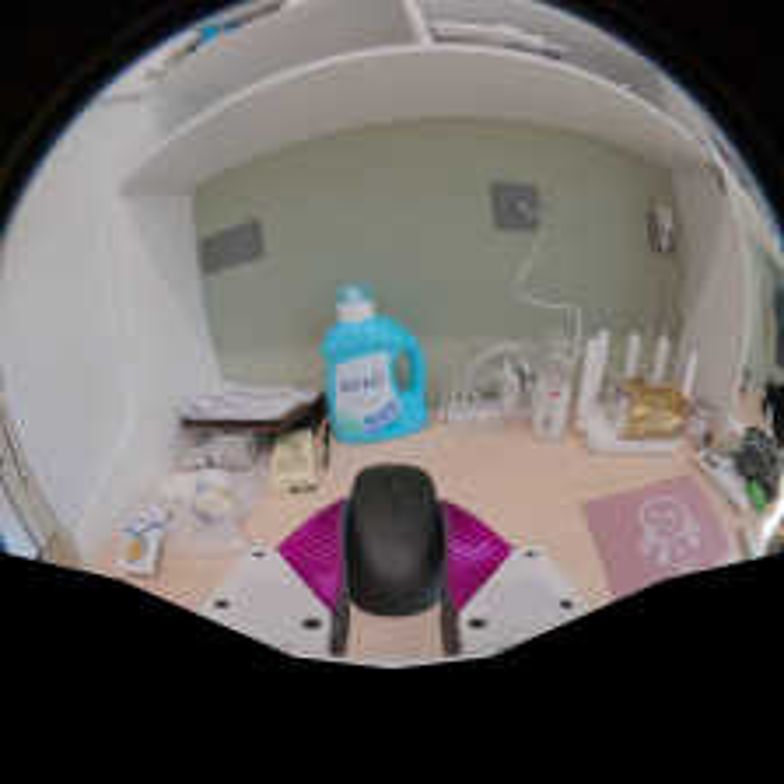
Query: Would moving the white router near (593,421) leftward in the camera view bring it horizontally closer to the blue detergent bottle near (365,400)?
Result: yes
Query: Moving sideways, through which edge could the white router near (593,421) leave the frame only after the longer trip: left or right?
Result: left
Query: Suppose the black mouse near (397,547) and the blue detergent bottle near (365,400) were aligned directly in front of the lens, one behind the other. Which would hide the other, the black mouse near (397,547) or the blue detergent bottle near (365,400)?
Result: the black mouse
